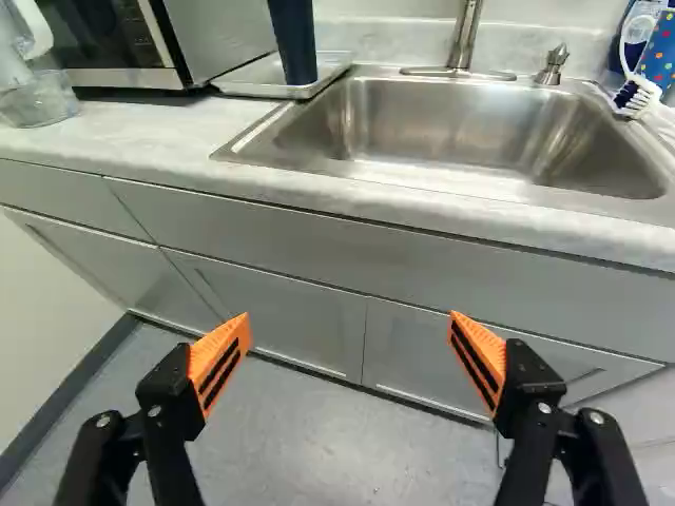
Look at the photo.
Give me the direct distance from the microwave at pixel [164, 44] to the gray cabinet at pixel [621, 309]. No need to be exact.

77 cm

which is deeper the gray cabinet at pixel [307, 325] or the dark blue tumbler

The gray cabinet

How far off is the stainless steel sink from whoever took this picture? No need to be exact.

53 cm

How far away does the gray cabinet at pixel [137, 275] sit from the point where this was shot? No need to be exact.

70 cm

